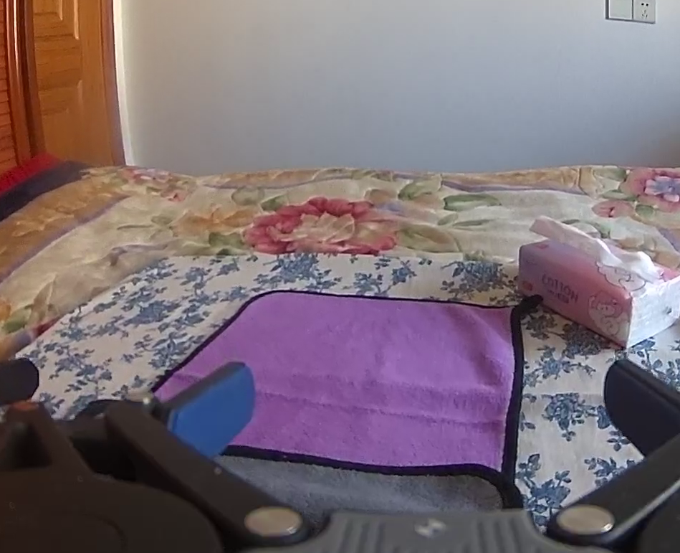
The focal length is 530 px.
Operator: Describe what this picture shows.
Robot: A gripper is held over a bed with floral covers, on which lie a purple and grey cloth with black edging and a pink box of tissues.
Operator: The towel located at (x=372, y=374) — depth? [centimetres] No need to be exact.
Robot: 42cm
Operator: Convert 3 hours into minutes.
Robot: 3 hours is 180 minutes.
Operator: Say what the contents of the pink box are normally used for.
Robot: Wiping hands or faces
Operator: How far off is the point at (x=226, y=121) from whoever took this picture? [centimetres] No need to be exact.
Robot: 192cm
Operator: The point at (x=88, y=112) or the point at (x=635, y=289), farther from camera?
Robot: the point at (x=88, y=112)
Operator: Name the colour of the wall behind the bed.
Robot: White or pale grey
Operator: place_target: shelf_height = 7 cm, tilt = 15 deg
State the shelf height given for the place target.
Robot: The shelf height for the place target is 7 cm.
